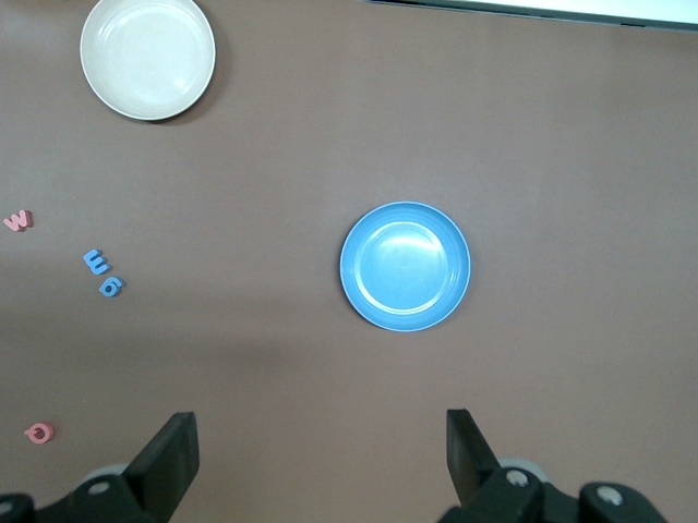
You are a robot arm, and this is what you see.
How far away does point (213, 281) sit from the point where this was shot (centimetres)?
That's 65.7 centimetres.

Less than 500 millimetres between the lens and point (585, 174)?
No

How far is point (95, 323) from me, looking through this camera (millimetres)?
Looks like 657 millimetres.

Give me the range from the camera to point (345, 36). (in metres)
Approximately 0.646 metres.

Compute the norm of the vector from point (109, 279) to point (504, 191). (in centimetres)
The distance is about 62.9 centimetres.

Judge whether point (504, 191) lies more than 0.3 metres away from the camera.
Yes

